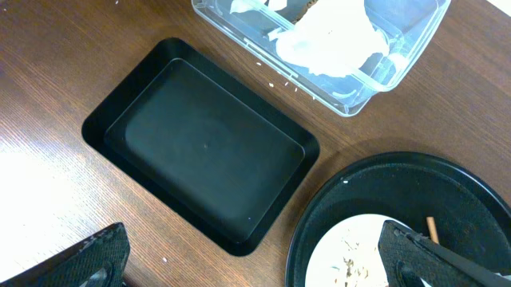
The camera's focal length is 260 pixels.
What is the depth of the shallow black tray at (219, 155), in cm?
35.6
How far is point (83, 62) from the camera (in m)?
0.388
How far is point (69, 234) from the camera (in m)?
0.335
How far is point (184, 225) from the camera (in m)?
0.350
